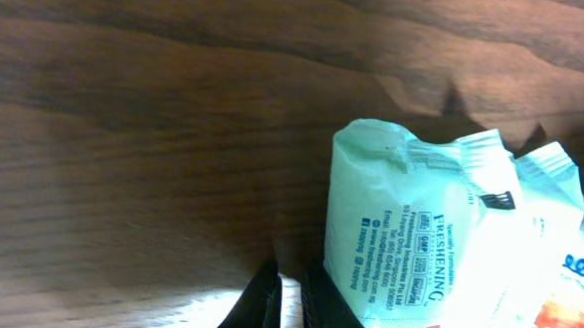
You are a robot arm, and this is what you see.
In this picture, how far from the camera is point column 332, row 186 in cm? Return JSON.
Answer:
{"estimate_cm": 7.8}
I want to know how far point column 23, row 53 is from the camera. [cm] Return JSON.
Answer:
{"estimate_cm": 6.6}
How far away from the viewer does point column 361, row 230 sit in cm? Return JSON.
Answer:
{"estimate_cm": 7.4}
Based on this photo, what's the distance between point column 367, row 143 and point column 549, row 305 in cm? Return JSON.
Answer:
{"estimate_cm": 7.4}
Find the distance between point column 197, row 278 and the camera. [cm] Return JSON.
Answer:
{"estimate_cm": 9.0}
